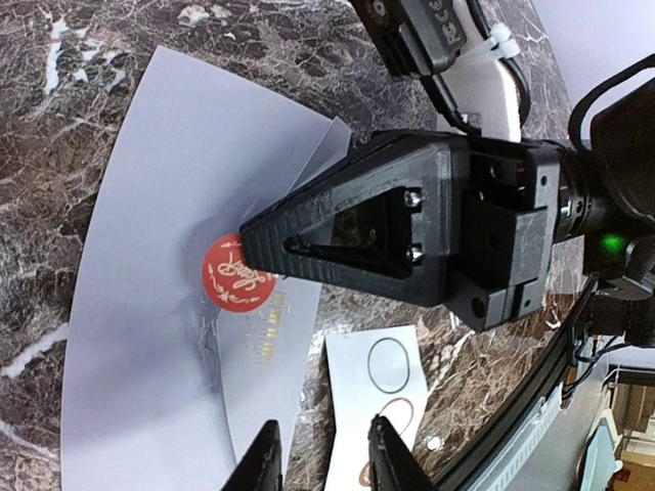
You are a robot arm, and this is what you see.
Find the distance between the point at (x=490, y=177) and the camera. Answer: 0.114 m
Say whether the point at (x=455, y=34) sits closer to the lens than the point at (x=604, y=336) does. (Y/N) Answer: Y
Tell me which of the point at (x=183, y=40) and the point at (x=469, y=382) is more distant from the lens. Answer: the point at (x=469, y=382)
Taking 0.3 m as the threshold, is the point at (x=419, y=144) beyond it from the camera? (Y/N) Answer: N
